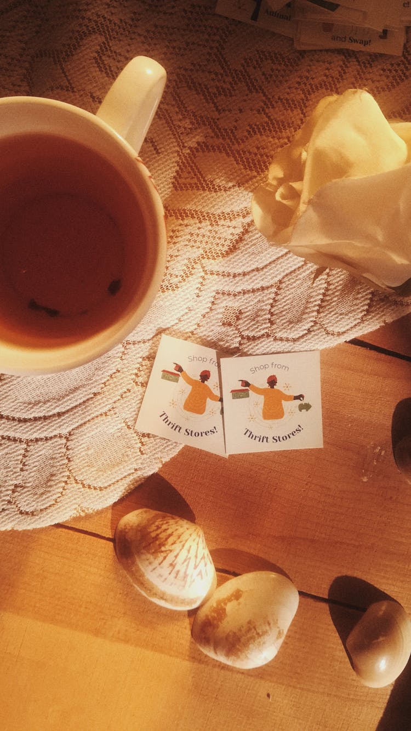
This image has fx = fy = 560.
the paper sticker with illustration at pixel 184,396 est. width (inches): 1.4
camera depth of the paper sticker with illustration at pixel 184,396 (inches): 9.8
